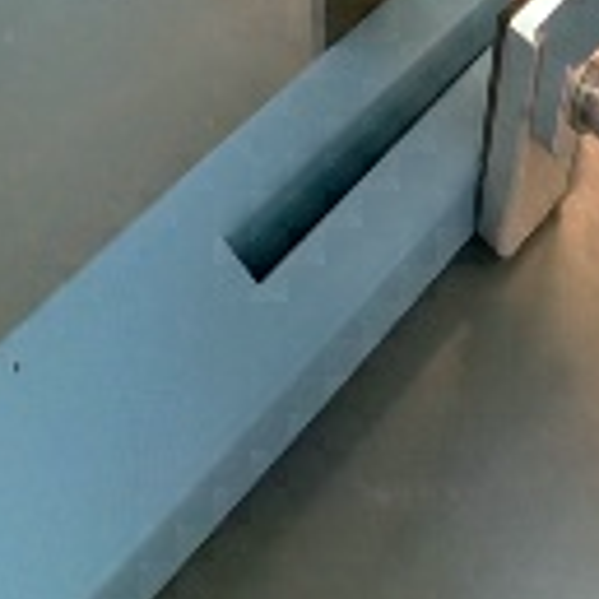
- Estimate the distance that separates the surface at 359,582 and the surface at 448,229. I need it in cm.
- 5.2 cm
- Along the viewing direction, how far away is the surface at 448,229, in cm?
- 13.7 cm
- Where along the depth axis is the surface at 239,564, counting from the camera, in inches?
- 4.8 in
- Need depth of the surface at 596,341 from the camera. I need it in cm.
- 12.8 cm
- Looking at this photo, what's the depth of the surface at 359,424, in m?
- 0.128 m
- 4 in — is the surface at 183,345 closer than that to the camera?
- no
